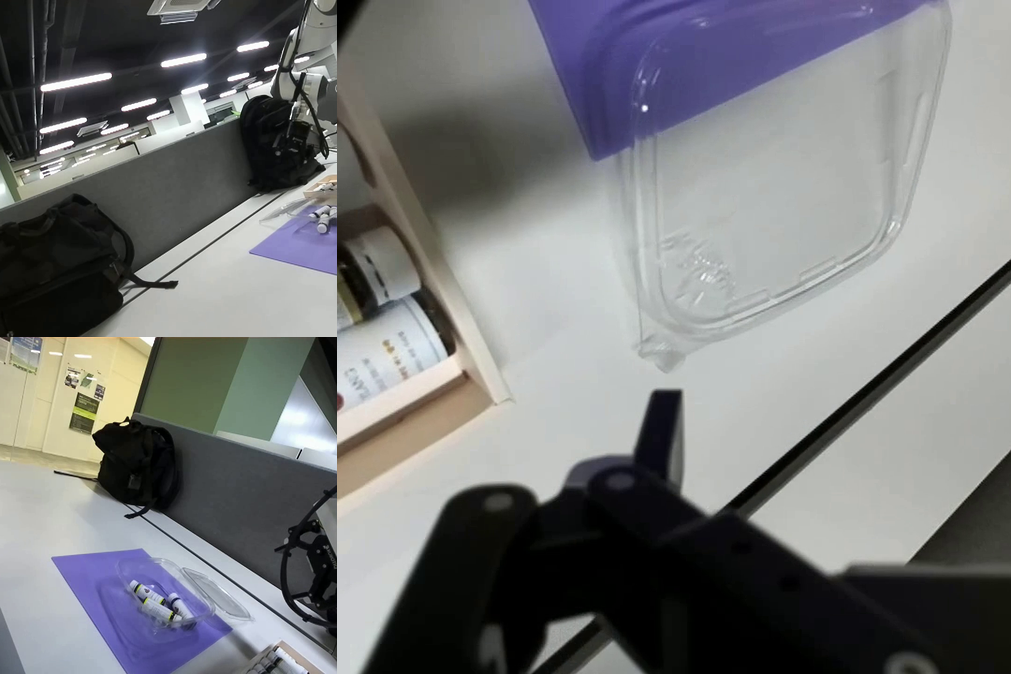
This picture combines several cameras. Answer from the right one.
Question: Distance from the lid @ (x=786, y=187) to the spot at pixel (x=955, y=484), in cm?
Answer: Best guess: 30.2cm.

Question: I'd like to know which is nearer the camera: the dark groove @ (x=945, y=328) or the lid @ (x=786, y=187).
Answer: The lid, it seems.

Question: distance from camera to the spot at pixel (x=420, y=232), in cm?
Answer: Its depth is about 21.3cm.

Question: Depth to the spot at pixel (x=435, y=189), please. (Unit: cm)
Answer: Looks like 23.6cm.

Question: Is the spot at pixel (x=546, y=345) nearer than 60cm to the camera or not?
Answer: yes

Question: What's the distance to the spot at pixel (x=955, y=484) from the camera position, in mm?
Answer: Depth: 502mm.

